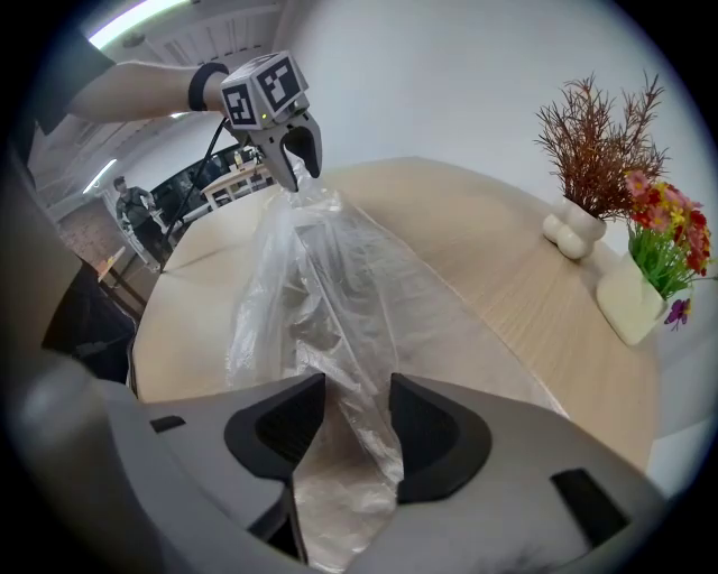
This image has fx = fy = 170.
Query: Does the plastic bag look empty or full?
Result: Empty
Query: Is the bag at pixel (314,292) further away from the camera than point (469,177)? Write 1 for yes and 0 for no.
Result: 0
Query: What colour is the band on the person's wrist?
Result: Black
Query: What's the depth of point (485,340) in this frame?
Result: roughly 11.5cm
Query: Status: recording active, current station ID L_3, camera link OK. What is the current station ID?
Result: L_3
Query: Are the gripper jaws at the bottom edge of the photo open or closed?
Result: The jaws are open, with a gap between them.
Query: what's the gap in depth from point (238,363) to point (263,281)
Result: roughly 6.3cm
